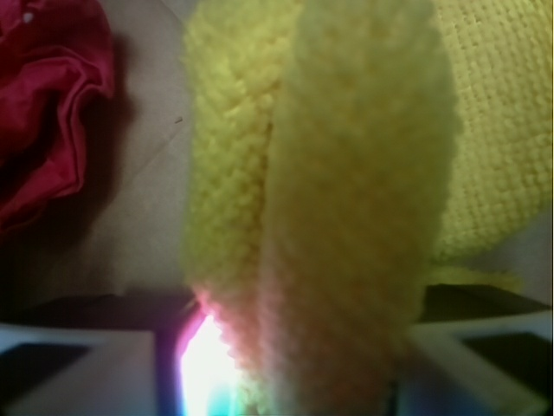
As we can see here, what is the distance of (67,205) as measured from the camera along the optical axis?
7.6 cm
